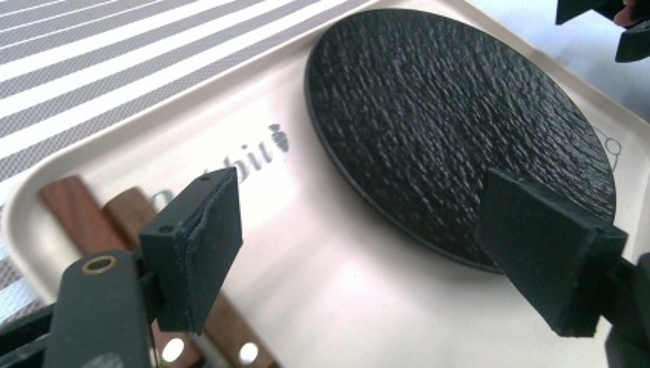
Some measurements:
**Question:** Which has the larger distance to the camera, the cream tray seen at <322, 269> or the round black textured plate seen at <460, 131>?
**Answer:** round black textured plate

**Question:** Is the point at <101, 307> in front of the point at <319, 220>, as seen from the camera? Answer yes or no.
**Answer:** yes

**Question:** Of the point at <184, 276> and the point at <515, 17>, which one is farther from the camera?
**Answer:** point at <515, 17>

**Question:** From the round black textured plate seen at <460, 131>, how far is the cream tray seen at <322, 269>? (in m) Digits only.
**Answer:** 0.132

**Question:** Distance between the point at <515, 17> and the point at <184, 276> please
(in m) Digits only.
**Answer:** 0.418

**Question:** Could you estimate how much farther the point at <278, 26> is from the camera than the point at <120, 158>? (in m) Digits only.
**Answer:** 0.088

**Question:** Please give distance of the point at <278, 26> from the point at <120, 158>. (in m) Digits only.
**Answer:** 0.153

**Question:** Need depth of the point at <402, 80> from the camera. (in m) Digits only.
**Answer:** 0.230

